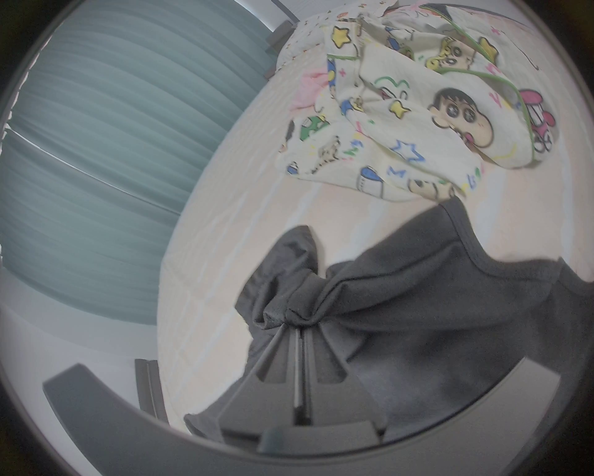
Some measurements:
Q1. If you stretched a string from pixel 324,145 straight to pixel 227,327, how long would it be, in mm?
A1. ~262 mm

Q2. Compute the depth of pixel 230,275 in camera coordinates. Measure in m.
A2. ~0.236 m

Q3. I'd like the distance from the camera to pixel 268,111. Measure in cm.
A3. ~41.8 cm

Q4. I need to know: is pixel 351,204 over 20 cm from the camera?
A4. No

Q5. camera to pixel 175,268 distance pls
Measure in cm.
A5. ~53.7 cm

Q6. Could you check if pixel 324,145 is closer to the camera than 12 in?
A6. Yes

